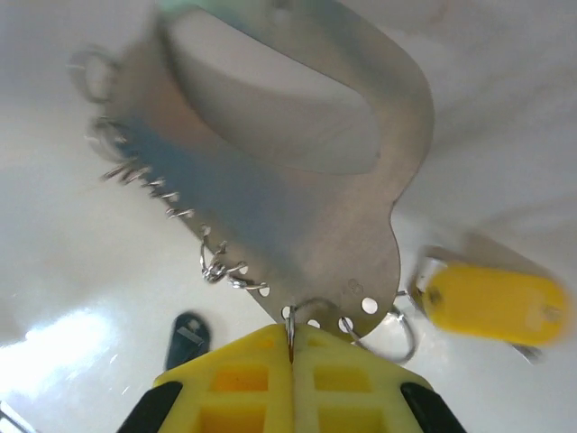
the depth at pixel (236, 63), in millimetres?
Close to 134 millimetres.
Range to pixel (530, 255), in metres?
Approximately 0.115 metres.
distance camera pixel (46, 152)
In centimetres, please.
Roughly 18.6 centimetres.
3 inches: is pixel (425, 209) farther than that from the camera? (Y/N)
Y
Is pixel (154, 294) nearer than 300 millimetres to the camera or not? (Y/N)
Y
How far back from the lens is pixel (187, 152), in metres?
0.151 metres or so.
